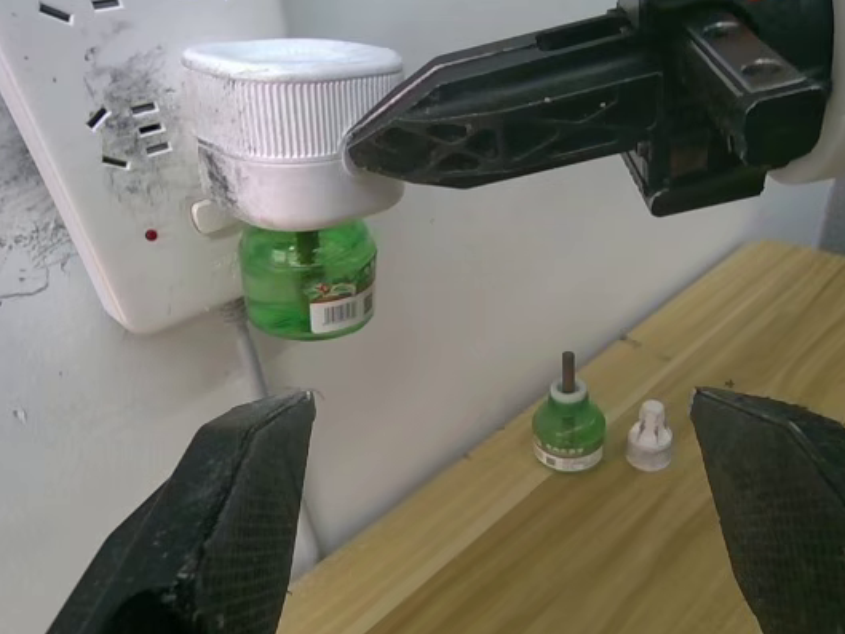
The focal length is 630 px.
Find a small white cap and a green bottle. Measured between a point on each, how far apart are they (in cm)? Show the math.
Small white cap: pixel (650, 438), depth ≈ 36.9 cm
Green bottle: pixel (569, 422), depth ≈ 37.0 cm
Gap across the image ≈ 4.9 cm
Depth gap = 37.0 - 36.9 = 0.1 cm
Straight-line distance = √(gap across the image² + depth gap²) = √(4.9² + 0.1²) = 4.9 cm
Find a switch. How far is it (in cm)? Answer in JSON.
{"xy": [210, 221], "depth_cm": 22.2}
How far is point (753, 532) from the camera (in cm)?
8.5
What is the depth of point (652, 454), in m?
0.369
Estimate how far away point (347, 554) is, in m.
0.344
